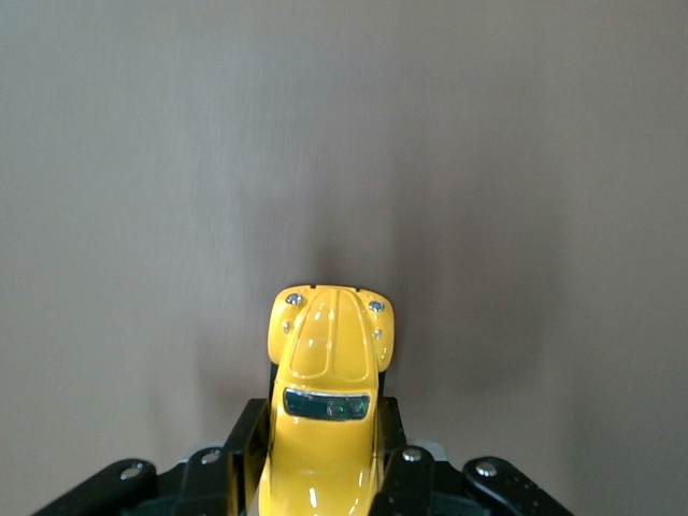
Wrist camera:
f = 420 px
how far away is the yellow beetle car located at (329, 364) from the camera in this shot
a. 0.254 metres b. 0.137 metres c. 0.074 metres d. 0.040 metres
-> b
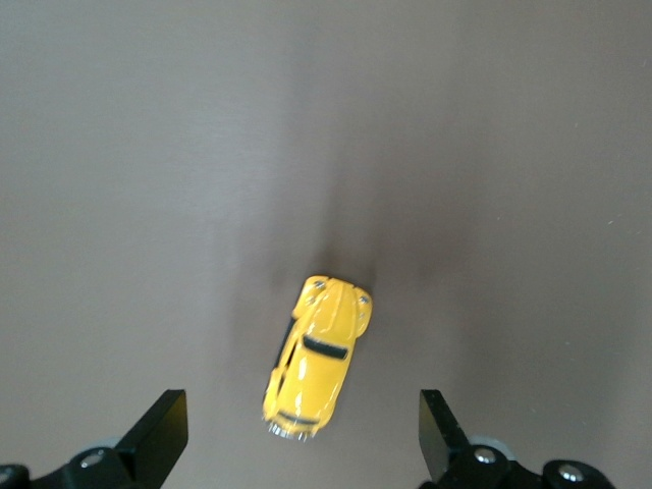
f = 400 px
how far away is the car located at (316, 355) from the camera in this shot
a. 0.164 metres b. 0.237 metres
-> b
